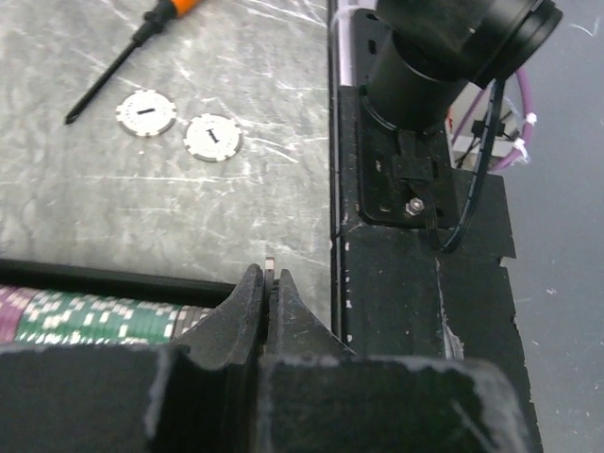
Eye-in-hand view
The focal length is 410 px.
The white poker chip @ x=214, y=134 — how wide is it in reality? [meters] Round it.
0.04 m
